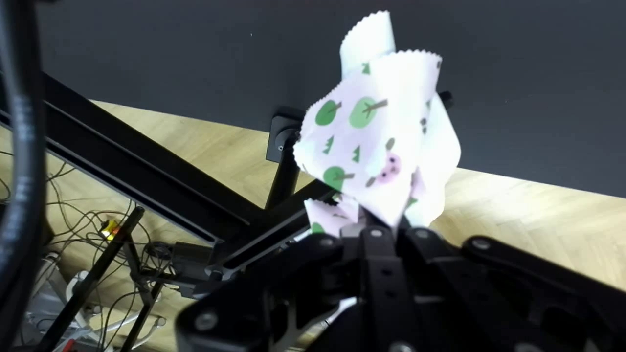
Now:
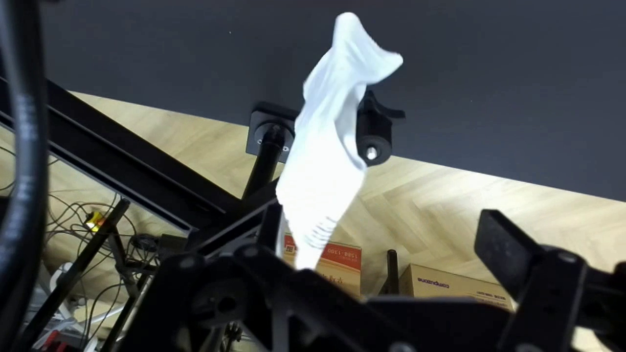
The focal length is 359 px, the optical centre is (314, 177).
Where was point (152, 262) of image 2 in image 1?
[167, 270]
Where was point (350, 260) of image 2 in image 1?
hidden
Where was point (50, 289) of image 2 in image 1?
[66, 298]
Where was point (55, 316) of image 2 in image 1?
[72, 324]
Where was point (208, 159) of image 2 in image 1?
[222, 166]
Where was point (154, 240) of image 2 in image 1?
[168, 248]
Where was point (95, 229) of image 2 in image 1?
[110, 237]
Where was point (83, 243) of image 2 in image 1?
[99, 251]
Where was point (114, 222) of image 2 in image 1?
[128, 230]
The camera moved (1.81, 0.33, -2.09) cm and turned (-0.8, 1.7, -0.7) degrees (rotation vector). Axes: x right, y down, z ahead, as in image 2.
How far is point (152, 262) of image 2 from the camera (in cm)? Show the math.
Same point in image 1: (167, 270)
Lens distortion: small
With the camera's turn undone = (167, 270) rotated by (0.8, -1.7, 0.7) degrees = (154, 264)
Shift in x = 154 - 152 = 2 px, too small to triangulate
Depth ≈ 204.5 cm
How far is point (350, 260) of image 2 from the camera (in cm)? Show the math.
Same point in image 1: hidden, so can't triangulate
Depth ≈ 184.6 cm
